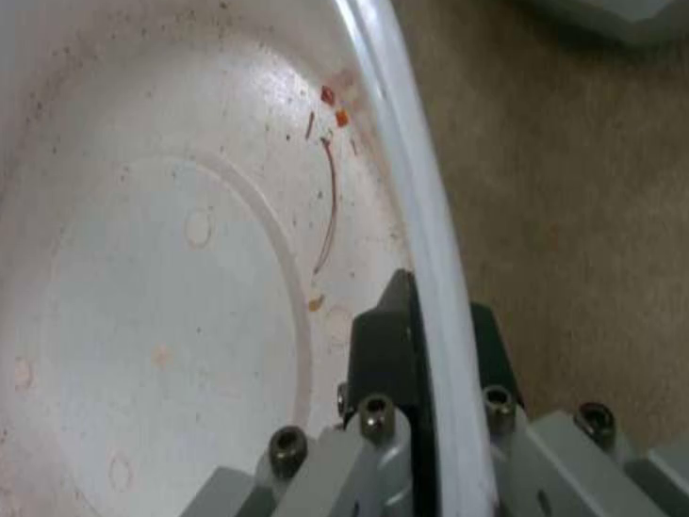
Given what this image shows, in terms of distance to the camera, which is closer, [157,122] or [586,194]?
[157,122]

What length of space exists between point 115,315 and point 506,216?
58.2 cm

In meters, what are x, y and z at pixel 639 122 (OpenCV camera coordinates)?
(0.394, -0.136, 0.588)

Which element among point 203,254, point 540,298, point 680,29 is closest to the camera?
point 203,254

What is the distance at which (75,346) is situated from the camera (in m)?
0.198

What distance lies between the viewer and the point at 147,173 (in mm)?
193

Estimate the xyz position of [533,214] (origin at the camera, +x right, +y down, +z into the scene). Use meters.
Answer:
(0.276, -0.048, 0.653)

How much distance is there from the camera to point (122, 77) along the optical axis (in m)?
0.191

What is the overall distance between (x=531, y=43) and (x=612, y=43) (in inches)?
4.10

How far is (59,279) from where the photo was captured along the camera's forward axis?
0.200 m

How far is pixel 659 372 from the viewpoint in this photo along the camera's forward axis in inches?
24.17

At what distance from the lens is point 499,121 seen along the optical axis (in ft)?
2.165

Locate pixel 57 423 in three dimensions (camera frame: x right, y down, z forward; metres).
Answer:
(-0.118, 0.051, 0.198)

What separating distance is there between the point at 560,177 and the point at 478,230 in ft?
0.421

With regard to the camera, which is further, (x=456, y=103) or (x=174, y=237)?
(x=456, y=103)

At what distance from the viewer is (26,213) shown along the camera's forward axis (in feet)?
0.654

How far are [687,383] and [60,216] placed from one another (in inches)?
28.67

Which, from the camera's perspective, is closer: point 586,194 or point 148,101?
point 148,101

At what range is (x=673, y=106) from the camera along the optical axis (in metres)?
0.572

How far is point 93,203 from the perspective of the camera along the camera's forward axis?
198mm

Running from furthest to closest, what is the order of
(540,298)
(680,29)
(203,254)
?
1. (540,298)
2. (680,29)
3. (203,254)

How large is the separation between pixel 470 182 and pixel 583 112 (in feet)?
0.556

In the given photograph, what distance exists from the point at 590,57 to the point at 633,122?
88mm
